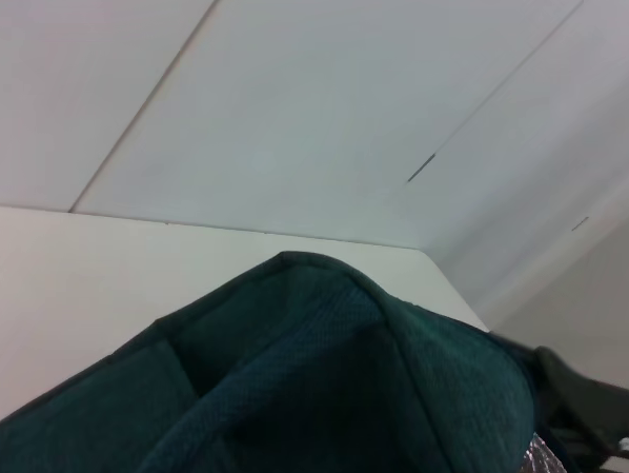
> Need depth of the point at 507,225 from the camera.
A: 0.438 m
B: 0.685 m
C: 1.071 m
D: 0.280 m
C
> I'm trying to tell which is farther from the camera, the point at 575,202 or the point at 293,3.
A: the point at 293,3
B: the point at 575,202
B
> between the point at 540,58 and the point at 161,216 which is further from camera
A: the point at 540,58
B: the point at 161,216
A
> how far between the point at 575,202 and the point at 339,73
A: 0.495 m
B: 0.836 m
B
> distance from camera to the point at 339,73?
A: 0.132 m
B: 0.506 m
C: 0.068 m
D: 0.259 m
B
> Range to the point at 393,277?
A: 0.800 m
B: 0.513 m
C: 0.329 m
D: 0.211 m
A
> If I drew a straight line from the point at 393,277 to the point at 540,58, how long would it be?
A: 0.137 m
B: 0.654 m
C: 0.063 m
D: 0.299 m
D
